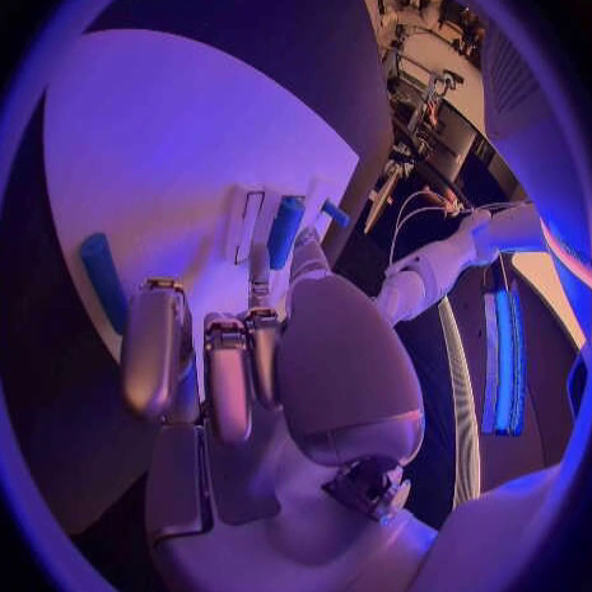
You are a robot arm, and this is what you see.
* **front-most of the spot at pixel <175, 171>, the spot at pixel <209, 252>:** The spot at pixel <175, 171>.
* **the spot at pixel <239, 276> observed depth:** 17.8 cm.
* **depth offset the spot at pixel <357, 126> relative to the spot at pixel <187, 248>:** 10.4 cm.
